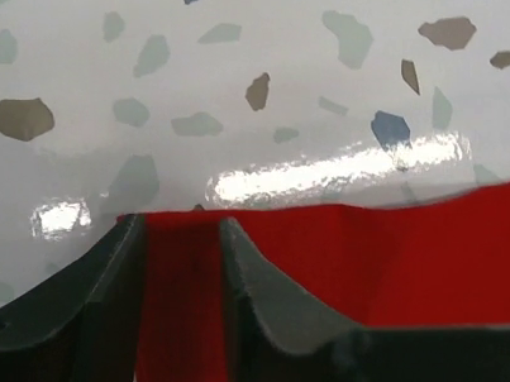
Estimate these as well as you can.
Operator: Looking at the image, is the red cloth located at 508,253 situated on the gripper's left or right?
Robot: Looks like right.
